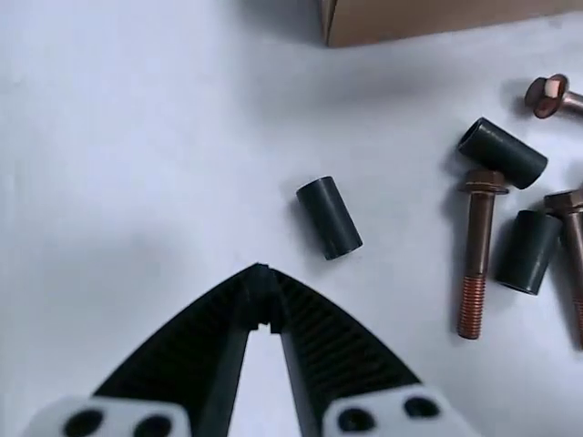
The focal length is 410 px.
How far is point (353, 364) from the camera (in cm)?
9.0
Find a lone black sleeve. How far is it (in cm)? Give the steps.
Position in the image: (330, 218)
Edge pixels: (312, 181), (345, 254)
Size in the image = sqrt((345 - 312)**2 + (254 - 181)**2) = 80 px
Physical size ~ 3.5 cm
Distance from the camera = focal length * physical size / size in the image = 410 * 3.5 / 80 = 17.9 cm
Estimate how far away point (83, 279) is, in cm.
19.1
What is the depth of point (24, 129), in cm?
19.9
